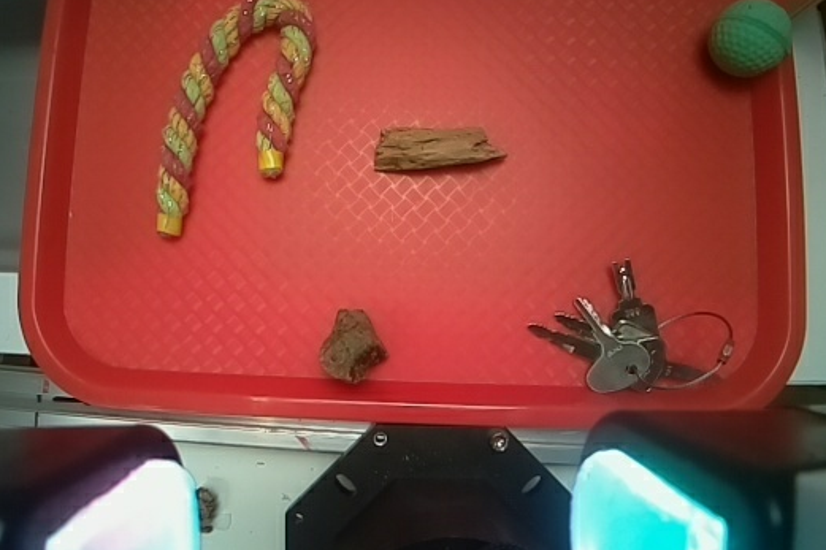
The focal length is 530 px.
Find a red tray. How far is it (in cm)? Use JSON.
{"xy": [581, 61], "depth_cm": 29.3}
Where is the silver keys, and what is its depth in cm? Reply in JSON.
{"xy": [614, 341], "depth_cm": 26.6}
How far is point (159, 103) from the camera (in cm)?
29.9
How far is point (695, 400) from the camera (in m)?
0.266
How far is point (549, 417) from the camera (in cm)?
26.4
